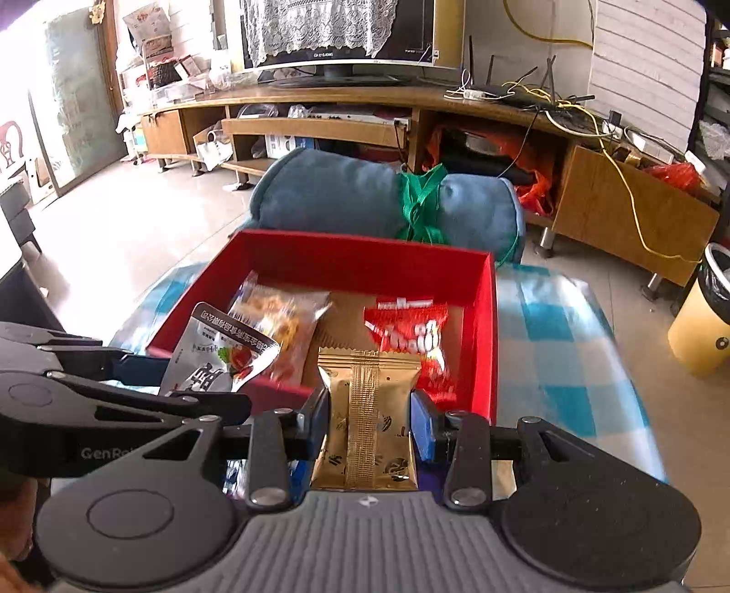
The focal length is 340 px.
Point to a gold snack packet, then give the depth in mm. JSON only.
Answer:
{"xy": [367, 424], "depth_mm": 130}

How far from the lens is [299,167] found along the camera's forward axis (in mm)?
411

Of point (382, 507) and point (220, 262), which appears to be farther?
point (220, 262)

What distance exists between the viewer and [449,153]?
0.820m

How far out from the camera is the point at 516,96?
26.92 inches

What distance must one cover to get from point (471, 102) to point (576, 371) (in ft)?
2.321

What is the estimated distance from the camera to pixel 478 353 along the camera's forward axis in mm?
282

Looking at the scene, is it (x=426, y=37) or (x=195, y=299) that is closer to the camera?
(x=195, y=299)

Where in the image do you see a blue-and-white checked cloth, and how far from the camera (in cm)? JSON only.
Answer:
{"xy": [560, 329], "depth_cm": 33.0}

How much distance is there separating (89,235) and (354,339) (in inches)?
62.86

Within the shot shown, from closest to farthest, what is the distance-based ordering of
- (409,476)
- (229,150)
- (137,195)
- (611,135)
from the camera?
(409,476)
(611,135)
(229,150)
(137,195)

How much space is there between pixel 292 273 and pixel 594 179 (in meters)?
0.694

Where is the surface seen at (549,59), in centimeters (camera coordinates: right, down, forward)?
(52.0, -73.8, 66.1)

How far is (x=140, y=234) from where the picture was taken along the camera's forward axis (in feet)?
3.505

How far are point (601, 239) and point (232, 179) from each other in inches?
53.72

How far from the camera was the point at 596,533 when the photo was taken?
3.9 cm

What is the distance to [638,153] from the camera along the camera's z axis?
51.4 centimetres

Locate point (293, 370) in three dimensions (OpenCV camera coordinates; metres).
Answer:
(-0.065, 0.047, 0.289)

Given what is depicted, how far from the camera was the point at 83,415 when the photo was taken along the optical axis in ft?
0.255
